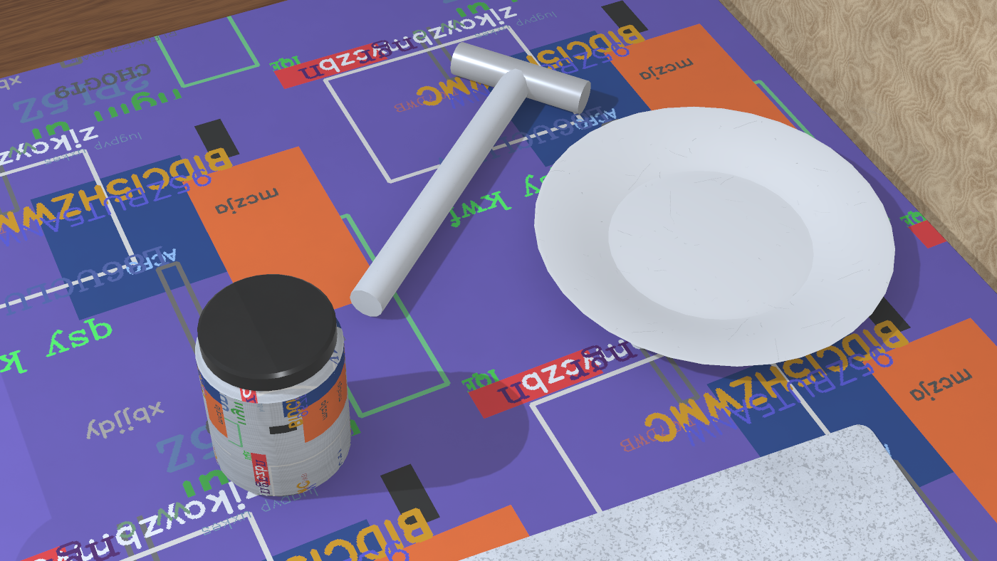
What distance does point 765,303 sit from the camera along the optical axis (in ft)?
3.43

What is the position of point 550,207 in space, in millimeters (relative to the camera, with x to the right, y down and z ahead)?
(37, -53, 1082)

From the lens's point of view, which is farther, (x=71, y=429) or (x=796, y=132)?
(x=796, y=132)

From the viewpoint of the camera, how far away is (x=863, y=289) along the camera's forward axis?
1039 mm

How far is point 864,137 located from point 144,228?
0.57 meters

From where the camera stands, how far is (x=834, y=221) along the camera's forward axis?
1.09 m

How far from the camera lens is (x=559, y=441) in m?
0.96

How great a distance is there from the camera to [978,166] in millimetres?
1087

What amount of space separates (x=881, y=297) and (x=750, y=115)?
0.20m

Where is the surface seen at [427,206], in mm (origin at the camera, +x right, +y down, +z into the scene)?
(-51, -53, 1069)

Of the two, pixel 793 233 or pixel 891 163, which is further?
pixel 891 163

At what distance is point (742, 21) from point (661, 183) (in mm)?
267

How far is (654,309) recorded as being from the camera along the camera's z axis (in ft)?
3.39

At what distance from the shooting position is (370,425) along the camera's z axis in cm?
97.0

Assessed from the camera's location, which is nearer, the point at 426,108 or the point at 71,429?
the point at 71,429

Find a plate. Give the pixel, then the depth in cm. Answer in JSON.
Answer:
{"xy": [714, 236], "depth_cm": 108.6}

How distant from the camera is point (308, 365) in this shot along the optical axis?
2.788 feet

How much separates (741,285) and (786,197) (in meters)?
0.10
